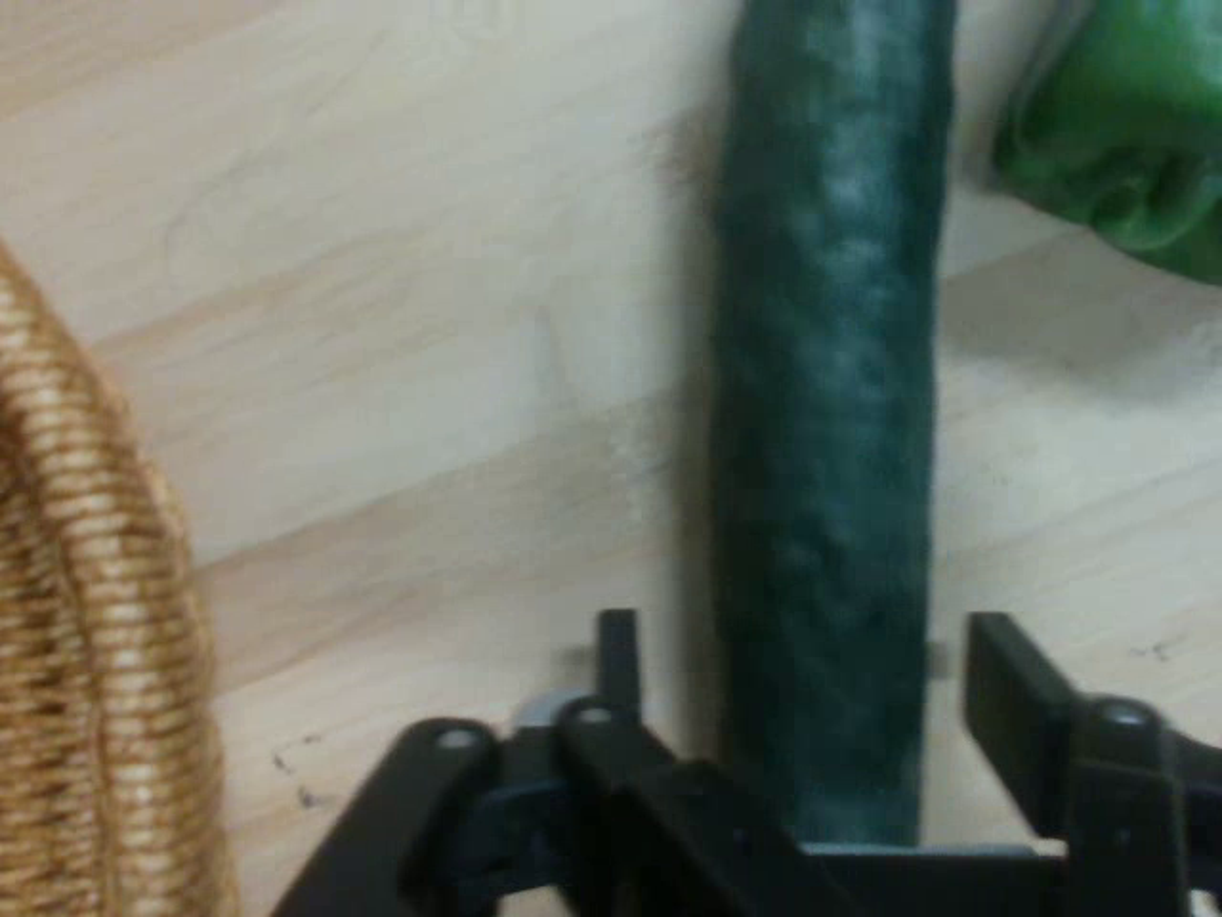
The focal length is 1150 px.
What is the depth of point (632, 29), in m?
0.222
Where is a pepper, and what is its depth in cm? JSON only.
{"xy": [1127, 125], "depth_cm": 17.3}
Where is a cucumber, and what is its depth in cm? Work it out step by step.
Location: (831, 383)
Opposite edges: (712, 413), (933, 423)
Size in the image = √((933 - 712)² + (423 - 413)²) = 221 px
True size ≈ 3.6 cm
Distance from the camera = focal length · true size / size in the image = 1150 · 3.6 / 221 = 18.7 cm
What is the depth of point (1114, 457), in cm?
21.7
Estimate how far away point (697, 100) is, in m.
0.222
